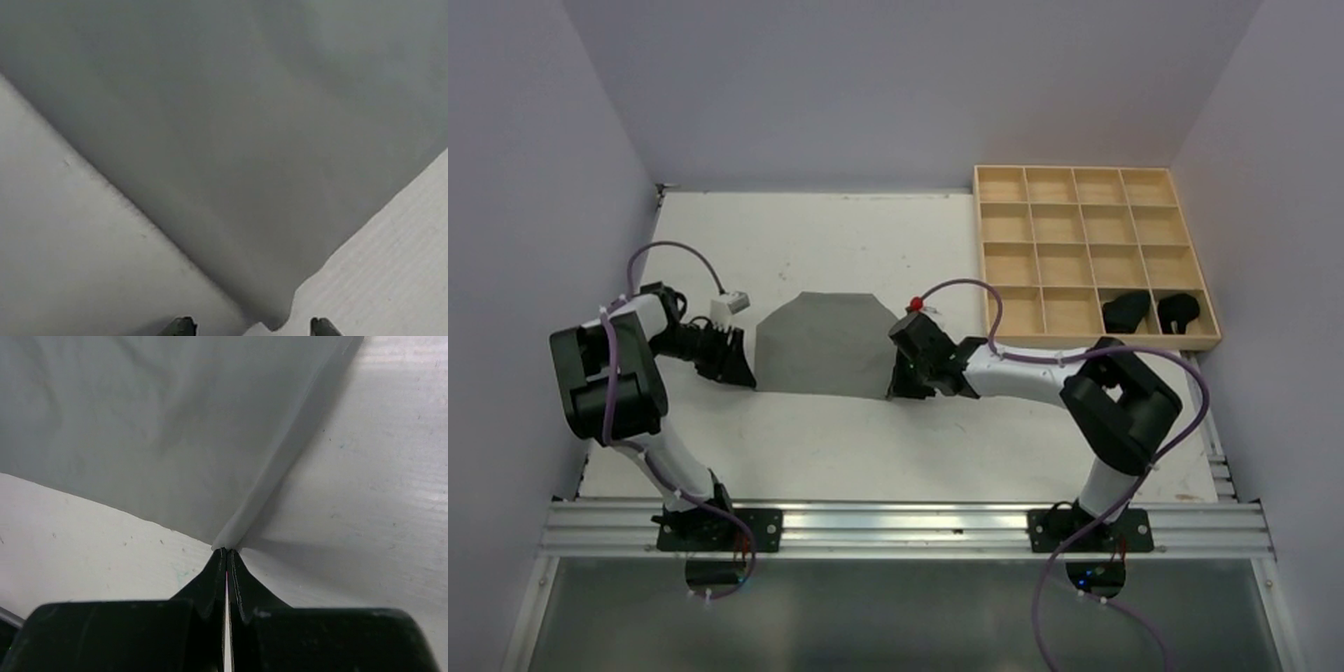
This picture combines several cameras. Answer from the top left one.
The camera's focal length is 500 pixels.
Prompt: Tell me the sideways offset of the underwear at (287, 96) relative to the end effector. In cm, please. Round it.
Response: About 1 centimetre right, I think.

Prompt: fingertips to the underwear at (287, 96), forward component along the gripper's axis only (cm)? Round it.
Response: The underwear at (287, 96) is 5 centimetres ahead.

